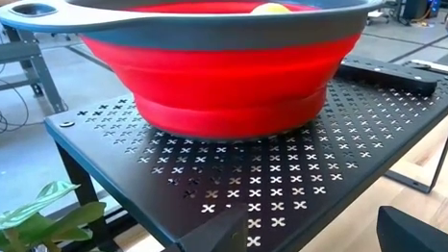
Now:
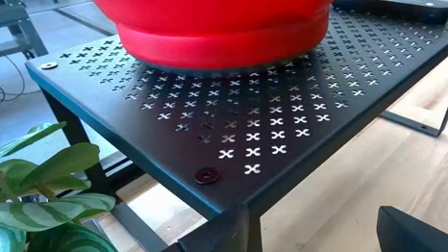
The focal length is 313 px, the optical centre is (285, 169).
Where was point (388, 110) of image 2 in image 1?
hidden
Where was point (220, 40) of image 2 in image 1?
[228, 115]
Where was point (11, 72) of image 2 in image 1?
[16, 103]
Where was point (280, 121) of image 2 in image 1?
[279, 192]
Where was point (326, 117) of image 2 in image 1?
[322, 190]
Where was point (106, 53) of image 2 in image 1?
[120, 112]
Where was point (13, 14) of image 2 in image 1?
[27, 51]
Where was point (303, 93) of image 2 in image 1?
[301, 163]
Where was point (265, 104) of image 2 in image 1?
[266, 173]
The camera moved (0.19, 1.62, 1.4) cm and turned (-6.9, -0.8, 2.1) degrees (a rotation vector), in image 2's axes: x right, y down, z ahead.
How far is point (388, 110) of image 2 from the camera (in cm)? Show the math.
In image 1: hidden, so can't triangulate
Depth: about 42.0 cm
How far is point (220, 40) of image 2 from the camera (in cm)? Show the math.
In image 1: (228, 115)
Lens distortion: small
Corrected for the turn = (228, 115) rotated by (6.9, 0.8, -2.1) degrees = (228, 77)
Disparity in y = 77 - 40 = 37 px
Pixels from centre = 77 - 169 = -92 px
Depth = (focal length * move down - pixels from centre * move ahead) / disparity = (313 * 1.62 - (-92) * 1.4) / 37 = (507.06 - (-128.8)) / 37 = 635.86 / 37 = 17.2 cm
